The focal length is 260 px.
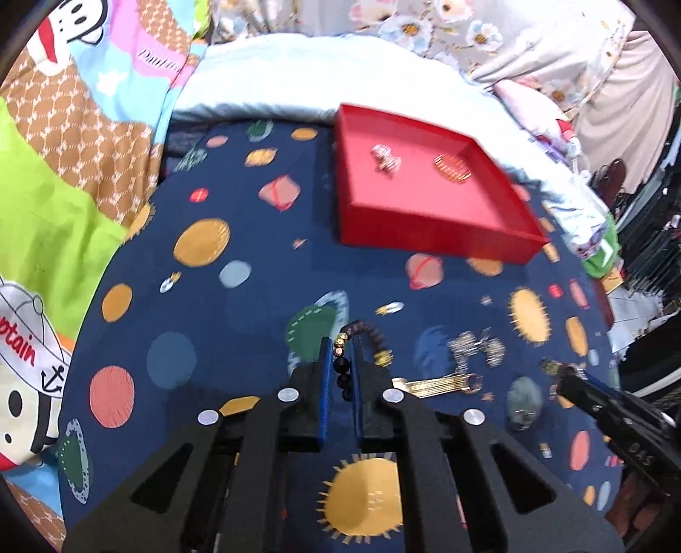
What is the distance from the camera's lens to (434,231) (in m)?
0.218

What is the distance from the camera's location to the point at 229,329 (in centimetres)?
17.1

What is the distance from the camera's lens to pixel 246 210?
0.235m

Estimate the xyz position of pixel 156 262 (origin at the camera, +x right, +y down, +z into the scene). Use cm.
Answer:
(-15.9, -1.2, 18.6)

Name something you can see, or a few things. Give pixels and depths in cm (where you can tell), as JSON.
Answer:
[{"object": "dark bead bracelet", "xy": [371, 332]}, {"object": "gold watch", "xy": [430, 386], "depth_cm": 17.5}, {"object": "red tray", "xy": [430, 230], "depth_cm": 21.7}, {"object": "gold bracelet", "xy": [452, 167]}]

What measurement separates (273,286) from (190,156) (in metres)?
0.235

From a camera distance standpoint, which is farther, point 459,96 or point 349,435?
point 459,96

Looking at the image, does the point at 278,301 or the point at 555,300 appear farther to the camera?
the point at 555,300

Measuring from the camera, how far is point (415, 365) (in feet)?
0.600

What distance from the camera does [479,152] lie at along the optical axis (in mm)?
353

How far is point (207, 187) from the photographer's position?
0.806ft

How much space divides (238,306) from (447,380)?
0.553 ft

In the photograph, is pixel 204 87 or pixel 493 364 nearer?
pixel 493 364

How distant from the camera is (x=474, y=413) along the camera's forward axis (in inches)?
2.38

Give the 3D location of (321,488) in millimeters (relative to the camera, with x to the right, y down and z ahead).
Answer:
(-12, 132, 124)

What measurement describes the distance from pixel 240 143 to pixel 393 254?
0.255 m

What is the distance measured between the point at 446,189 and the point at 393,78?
46.6 cm

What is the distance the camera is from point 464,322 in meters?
0.211
